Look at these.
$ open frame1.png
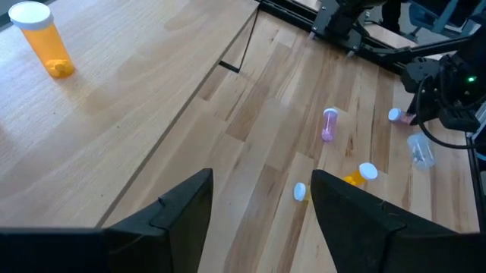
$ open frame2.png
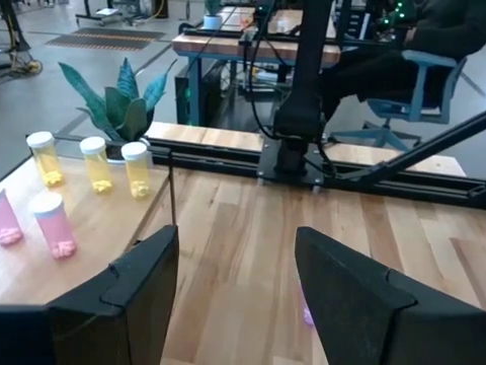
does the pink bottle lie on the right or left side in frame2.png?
left
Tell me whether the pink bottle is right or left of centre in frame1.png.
right
